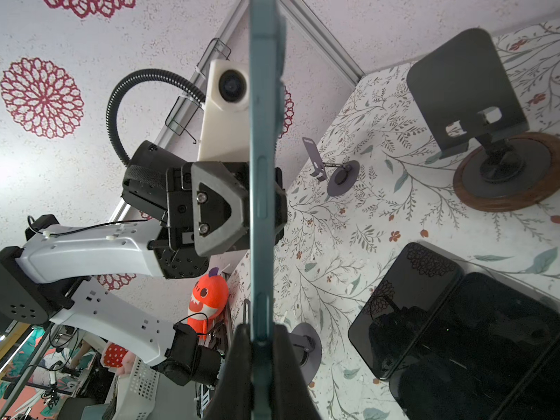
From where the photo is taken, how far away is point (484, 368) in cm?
21.5

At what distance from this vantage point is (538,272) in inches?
8.84

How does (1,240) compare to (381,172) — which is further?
(1,240)

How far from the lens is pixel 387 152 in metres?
0.447

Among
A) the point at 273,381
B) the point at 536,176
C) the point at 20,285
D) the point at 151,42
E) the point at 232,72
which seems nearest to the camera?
the point at 273,381

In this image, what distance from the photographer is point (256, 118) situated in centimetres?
6.2

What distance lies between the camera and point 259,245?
70 millimetres

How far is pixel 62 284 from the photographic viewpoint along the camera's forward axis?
1.129 feet

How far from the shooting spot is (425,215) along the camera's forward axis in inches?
13.06

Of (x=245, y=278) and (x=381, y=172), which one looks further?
(x=245, y=278)

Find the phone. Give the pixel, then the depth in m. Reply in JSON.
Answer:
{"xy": [261, 182], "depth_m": 0.066}

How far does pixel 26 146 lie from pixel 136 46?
0.366 m

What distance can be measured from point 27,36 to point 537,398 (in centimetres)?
95.7

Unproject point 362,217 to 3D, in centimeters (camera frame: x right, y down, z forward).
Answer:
(14.0, 1.1, 41.8)

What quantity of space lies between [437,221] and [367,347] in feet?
0.563

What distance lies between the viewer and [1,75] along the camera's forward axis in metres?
0.487

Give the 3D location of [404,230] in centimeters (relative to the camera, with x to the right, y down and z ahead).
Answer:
(17.2, 2.7, 34.5)

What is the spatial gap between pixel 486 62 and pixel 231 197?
25.1 cm
